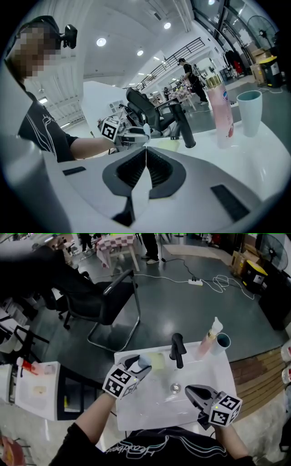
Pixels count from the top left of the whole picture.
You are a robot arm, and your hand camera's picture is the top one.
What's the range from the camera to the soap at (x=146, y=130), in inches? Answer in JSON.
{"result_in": 11.2}
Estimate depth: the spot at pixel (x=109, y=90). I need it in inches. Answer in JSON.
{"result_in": 149.6}
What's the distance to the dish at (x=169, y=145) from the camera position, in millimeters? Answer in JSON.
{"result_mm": 328}
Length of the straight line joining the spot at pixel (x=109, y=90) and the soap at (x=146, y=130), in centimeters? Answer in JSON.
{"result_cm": 448.6}
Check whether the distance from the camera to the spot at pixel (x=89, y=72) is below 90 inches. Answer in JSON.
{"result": false}
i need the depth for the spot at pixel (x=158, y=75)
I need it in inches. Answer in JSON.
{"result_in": 241.4}
